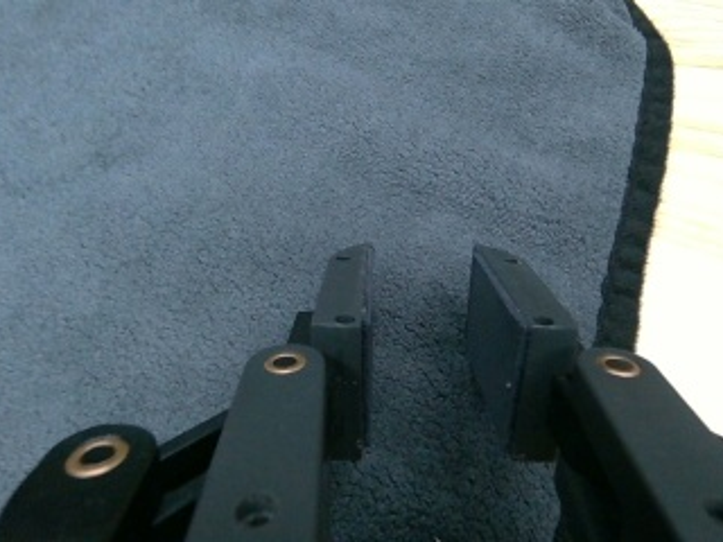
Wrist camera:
- Are the camera and the cloth at pixel <184, 145> separated by more than 26 centimeters? Yes or no?
- no
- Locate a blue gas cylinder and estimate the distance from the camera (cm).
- I can't tell, because I don't see any blue gas cylinder.
